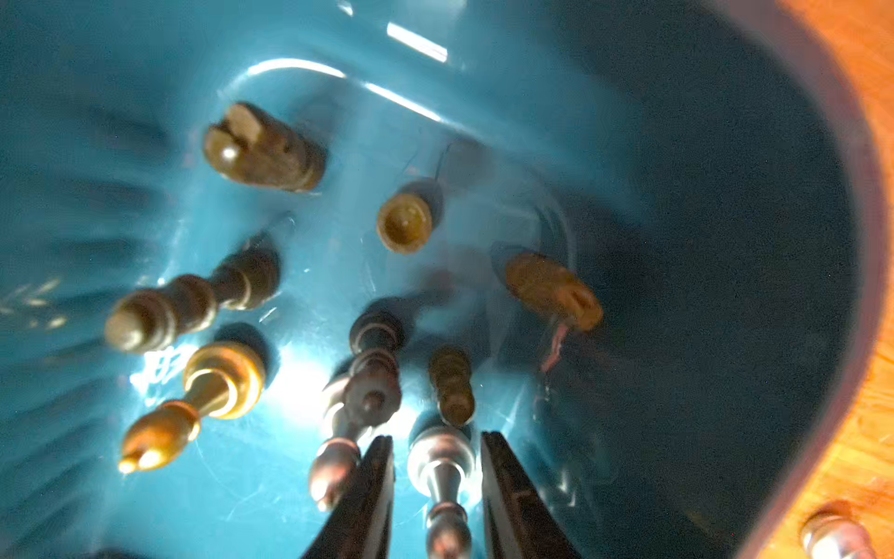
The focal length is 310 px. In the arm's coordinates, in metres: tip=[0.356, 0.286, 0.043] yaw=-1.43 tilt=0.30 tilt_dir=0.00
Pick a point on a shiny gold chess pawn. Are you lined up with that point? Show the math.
Shiny gold chess pawn: at (225, 375)
Where the gripper would land: (436, 404)
Offset right in the image ≈ -0.068 m
Offset up in the image ≈ 0.019 m
Image right, in the arm's axes = (cos(yaw), sin(yaw)) = (cos(-1.43), sin(-1.43)) = (0.140, -0.990)
Image up, in the arm's axes = (-sin(yaw), cos(yaw)) = (0.990, 0.140)
Move = offset right * image right + offset up * image up = -0.068 * (0.140, -0.990) + 0.019 * (0.990, 0.140) = (0.009, 0.070) m
Target = tip + move = (0.356, 0.286) + (0.009, 0.070) = (0.365, 0.356) m
Distance to move = sqrt(0.009^2 + 0.070^2) = 0.071 m
Lined up (within 0.02 m)? 0.071 >= 0.02, so no
